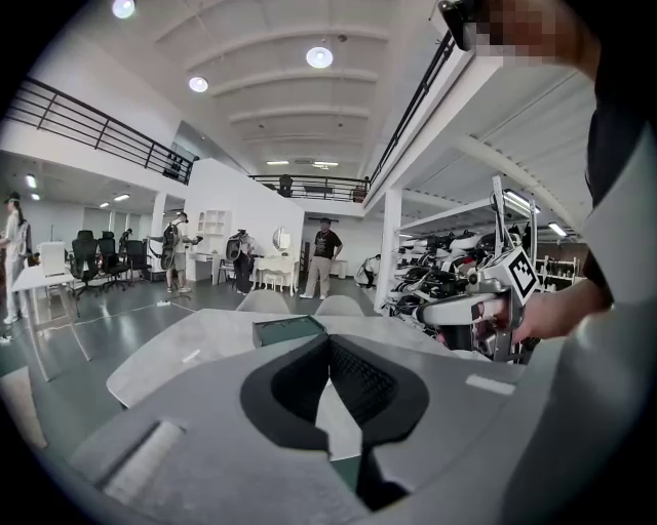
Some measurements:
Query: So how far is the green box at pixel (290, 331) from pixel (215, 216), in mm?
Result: ~4578 mm
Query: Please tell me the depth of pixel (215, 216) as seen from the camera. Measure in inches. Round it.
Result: Roughly 146 in from the viewpoint.
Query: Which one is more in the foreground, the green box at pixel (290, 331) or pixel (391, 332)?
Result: The nearer one is the green box at pixel (290, 331).
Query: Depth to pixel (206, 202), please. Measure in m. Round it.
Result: Depth: 3.76 m.
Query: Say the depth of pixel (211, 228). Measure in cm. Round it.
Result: I'd estimate 370 cm.
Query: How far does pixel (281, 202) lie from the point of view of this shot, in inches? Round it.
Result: Its depth is about 152 in.
